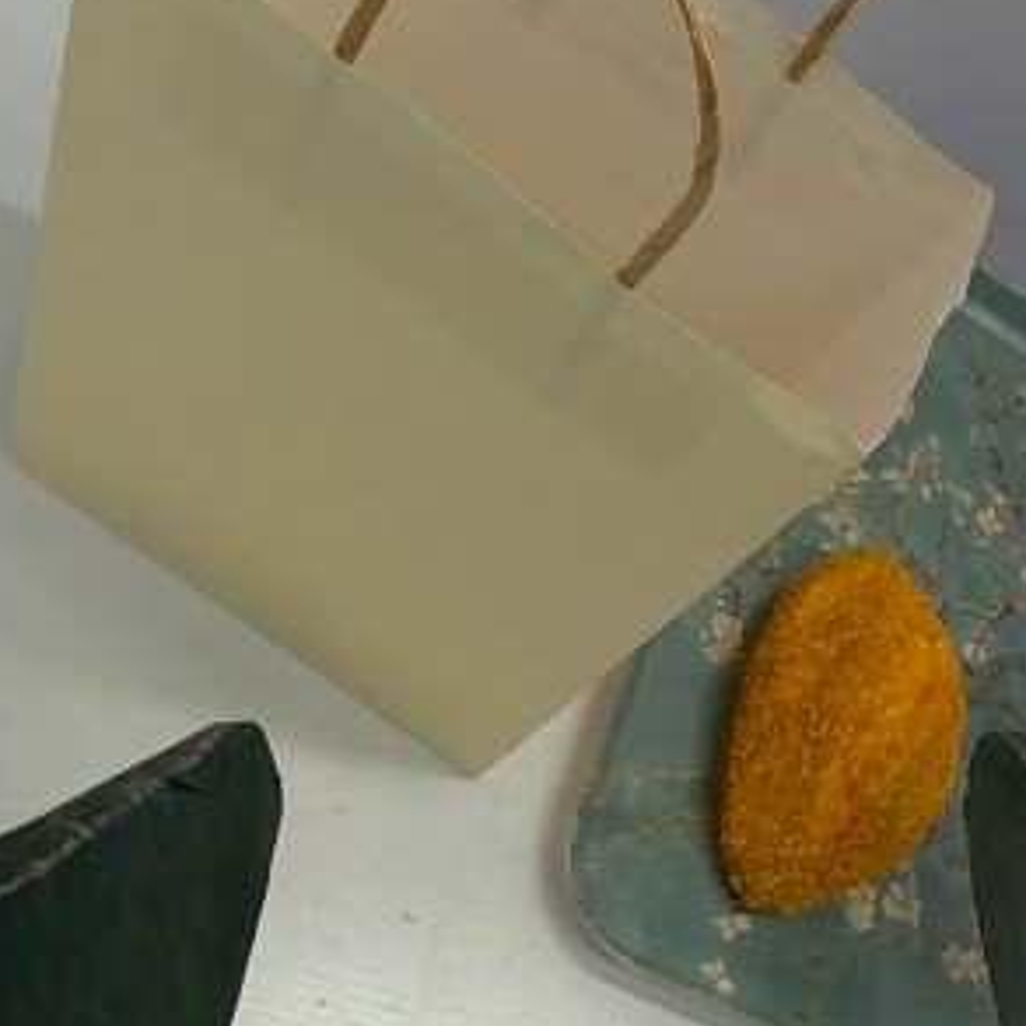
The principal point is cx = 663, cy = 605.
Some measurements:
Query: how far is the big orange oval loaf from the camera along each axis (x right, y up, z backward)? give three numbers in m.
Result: (0.075, -0.041, -0.558)
